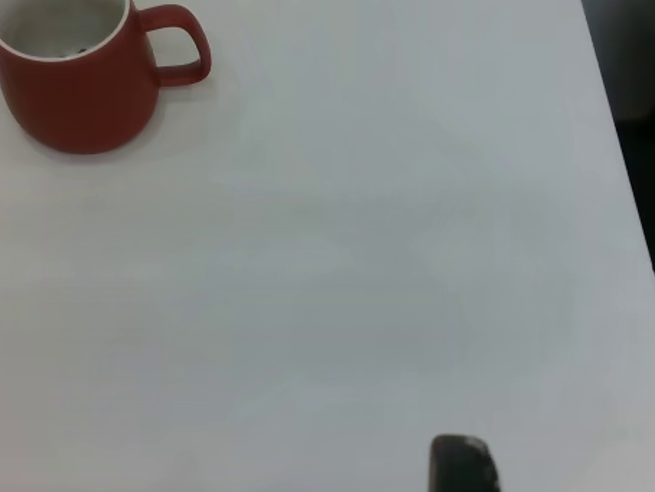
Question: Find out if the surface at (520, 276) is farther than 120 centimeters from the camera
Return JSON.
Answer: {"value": false}

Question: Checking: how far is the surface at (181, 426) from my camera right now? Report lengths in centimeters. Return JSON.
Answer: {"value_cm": 47.7}

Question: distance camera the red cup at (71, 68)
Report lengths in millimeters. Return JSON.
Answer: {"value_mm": 493}

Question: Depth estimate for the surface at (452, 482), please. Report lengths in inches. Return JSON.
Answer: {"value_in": 4.3}

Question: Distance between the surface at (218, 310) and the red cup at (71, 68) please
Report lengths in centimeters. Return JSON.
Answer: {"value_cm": 16.0}

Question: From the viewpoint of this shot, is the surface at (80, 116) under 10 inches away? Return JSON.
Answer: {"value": false}

